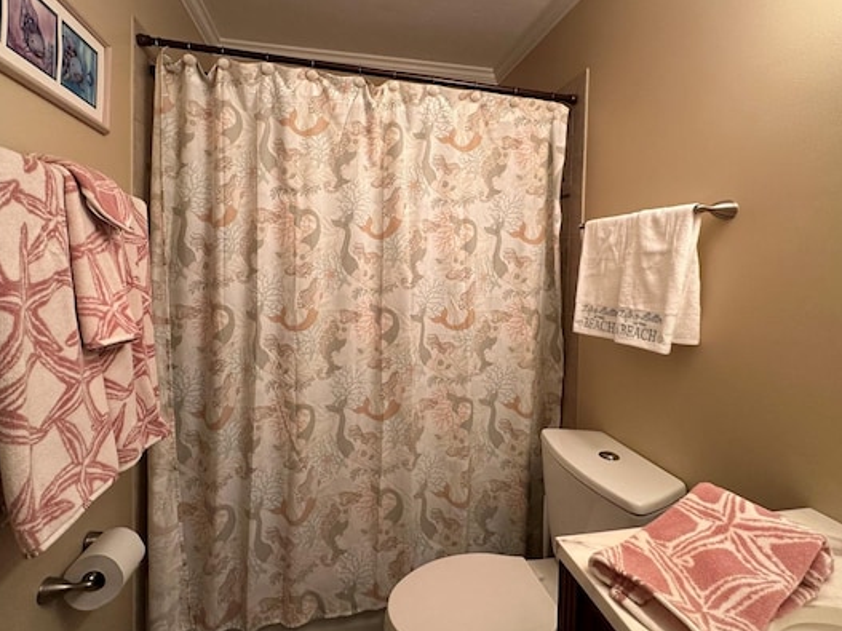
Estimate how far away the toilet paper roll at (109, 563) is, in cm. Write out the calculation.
Opposite edges: (136, 532), (70, 606)
True size ≈ 21.3 cm
Size in the image = √((136 − 70)² + (606 − 532)²) = 99 px
Focal length ≈ 410 px
Depth = focal length × true size / size in the image = 410 × 21.3 / 99 = 88.2 cm
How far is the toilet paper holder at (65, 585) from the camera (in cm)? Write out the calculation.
Opposite edges: (102, 532), (37, 603)
True size ≈ 20.0 cm
Size in the image = √((102 − 37)² + (603 − 532)²) = 96 px
Depth = focal length × true size / size in the image = 410 × 20.0 / 96 = 85.4 cm
